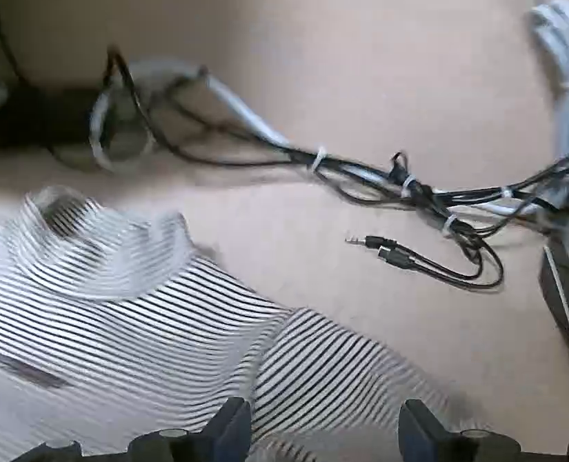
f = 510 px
Q: How much more distant than the spot at pixel <124, 408> is the loose jack plug @ <372, 243>?
1: 134 mm
2: 63 mm
3: 14 mm
4: 30 mm
A: 1: 134 mm
Q: How much more distant than the spot at pixel <524, 329> is the spot at pixel <307, 165>?
1: 334 mm
2: 189 mm
3: 61 mm
4: 107 mm
A: 4: 107 mm
Q: How much more distant than the spot at pixel <480, 84> is the spot at pixel <3, 5>?
1: 121 mm
2: 57 mm
A: 2: 57 mm
Q: How much more distant than the spot at pixel <105, 387> is the spot at pixel <521, 2>?
1: 56 mm
2: 99 mm
3: 176 mm
A: 2: 99 mm
Q: How far from the loose jack plug @ <372, 243> is the spot at pixel <3, 5>?
1: 1049 mm
2: 429 mm
3: 671 mm
4: 274 mm
A: 2: 429 mm
Q: In the actual world, the spot at pixel <521, 2> is how far from the spot at pixel <105, 387>?
1: 375 mm
2: 743 mm
A: 1: 375 mm
